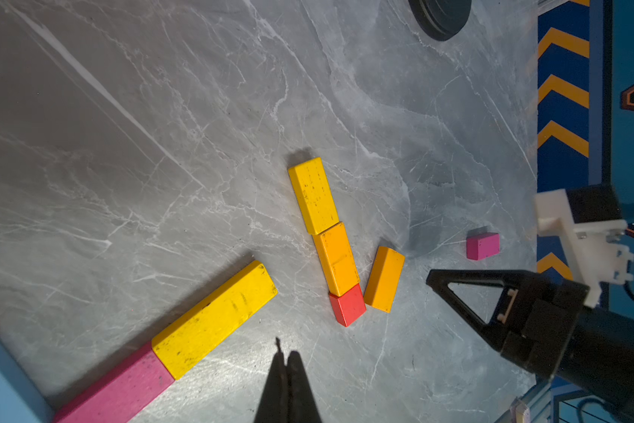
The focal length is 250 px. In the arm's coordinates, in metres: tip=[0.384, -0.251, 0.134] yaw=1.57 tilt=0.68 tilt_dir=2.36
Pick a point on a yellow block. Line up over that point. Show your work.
Yellow block: at (192, 336)
Going straight down, the gripper lands at: (219, 295)
Error right in the image ~ -0.019 m
Error up in the image ~ -0.025 m
Image right, in the arm's axes = (cos(yaw), sin(yaw)) = (cos(1.57), sin(1.57)) = (0.001, 1.000)
Image up, in the arm's axes = (-sin(yaw), cos(yaw)) = (-1.000, 0.001)
Move = error right * image right + error up * image up = -0.019 * (0.001, 1.000) + (-0.025) * (-1.000, 0.001) = (0.025, -0.019) m
Goal = tip + move = (0.384, -0.251) + (0.025, -0.019) = (0.409, -0.270) m
Distance to move = sqrt(0.025**2 + (-0.019)**2) = 0.031 m
Lined up already (within 0.02 m)? 0.031 >= 0.02, so no
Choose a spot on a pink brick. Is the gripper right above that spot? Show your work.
Pink brick: at (97, 413)
Going straight down, the gripper lands at: (219, 295)
Error right in the image ~ -0.074 m
Error up in the image ~ -0.058 m
Image right, in the arm's axes = (cos(yaw), sin(yaw)) = (cos(1.57), sin(1.57)) = (0.001, 1.000)
Image up, in the arm's axes = (-sin(yaw), cos(yaw)) = (-1.000, 0.001)
Move = error right * image right + error up * image up = -0.074 * (0.001, 1.000) + (-0.058) * (-1.000, 0.001) = (0.058, -0.074) m
Goal = tip + move = (0.384, -0.251) + (0.058, -0.074) = (0.442, -0.325) m
Distance to move = sqrt(0.058**2 + (-0.074)**2) = 0.094 m
Lined up (within 0.02 m)? 0.094 >= 0.02, so no
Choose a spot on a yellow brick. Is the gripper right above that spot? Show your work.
Yellow brick: at (332, 242)
Going straight down, the gripper lands at: (219, 295)
Error right in the image ~ 0.102 m
Error up in the image ~ 0.032 m
Image right, in the arm's axes = (cos(yaw), sin(yaw)) = (cos(1.57), sin(1.57)) = (0.001, 1.000)
Image up, in the arm's axes = (-sin(yaw), cos(yaw)) = (-1.000, 0.001)
Move = error right * image right + error up * image up = 0.102 * (0.001, 1.000) + 0.032 * (-1.000, 0.001) = (-0.032, 0.102) m
Goal = tip + move = (0.384, -0.251) + (-0.032, 0.102) = (0.352, -0.149) m
Distance to move = sqrt((-0.032)**2 + 0.102**2) = 0.107 m
Lined up (within 0.02 m)? 0.107 >= 0.02, so no
